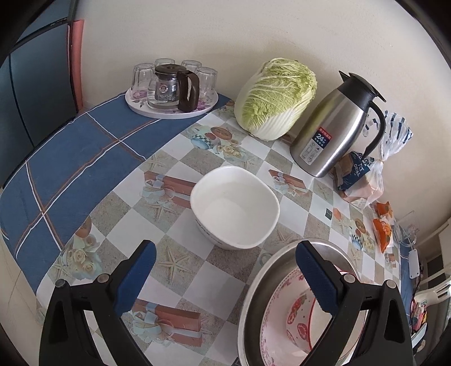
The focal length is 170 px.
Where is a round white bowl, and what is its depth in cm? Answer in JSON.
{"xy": [235, 209], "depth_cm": 27.8}
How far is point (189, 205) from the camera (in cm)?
26.5
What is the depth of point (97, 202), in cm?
22.0
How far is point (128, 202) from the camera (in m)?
0.24
